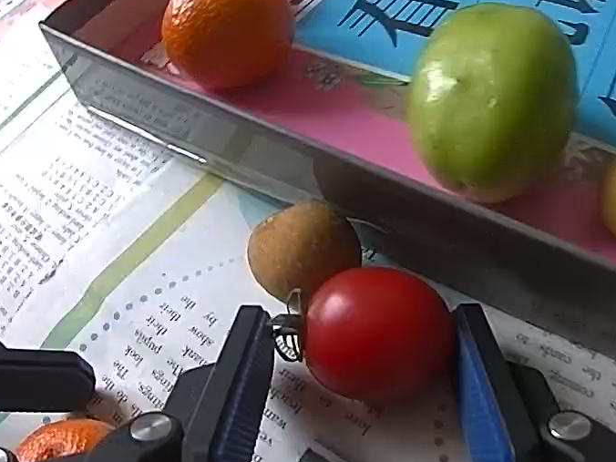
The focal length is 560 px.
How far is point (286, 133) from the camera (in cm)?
12.5
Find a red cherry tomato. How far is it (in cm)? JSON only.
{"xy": [378, 332], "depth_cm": 10.4}
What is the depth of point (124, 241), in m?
0.158
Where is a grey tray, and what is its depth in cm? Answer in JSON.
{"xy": [151, 105], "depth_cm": 15.7}
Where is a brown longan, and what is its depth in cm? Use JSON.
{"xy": [303, 246], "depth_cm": 12.2}
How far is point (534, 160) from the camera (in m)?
0.123
